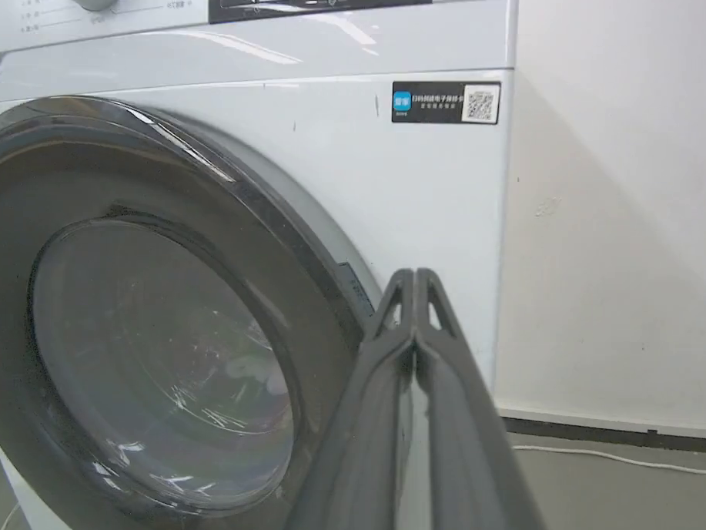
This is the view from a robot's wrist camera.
Input: When you look at this photo, can you tell me which of the two, the wall seen at x=686, y=216 or point x=621, y=438, is positioned farther away from the camera that took it?
Output: Between point x=621, y=438 and the wall seen at x=686, y=216, the one that lies farther from the camera is point x=621, y=438.
Input: Can you estimate how far the wall seen at x=686, y=216 is from point x=541, y=481?
Output: The direct distance between point x=541, y=481 and the wall seen at x=686, y=216 works out to 60.0 cm.
Input: Say which is more distant from the camera: point x=406, y=54 or point x=152, y=481.
Output: Of point x=406, y=54 and point x=152, y=481, the more distant from the viewpoint is point x=152, y=481.
Input: Depth estimate for point x=6, y=508, please.
Output: The depth of point x=6, y=508 is 81.4 cm.
Input: Find the distance between point x=603, y=312 and the camera.
Output: In this image, the depth of point x=603, y=312 is roughly 71.3 cm.
Input: What is the distance between the camera and point x=541, y=481?
Output: The photo places point x=541, y=481 at a depth of 73.3 cm.
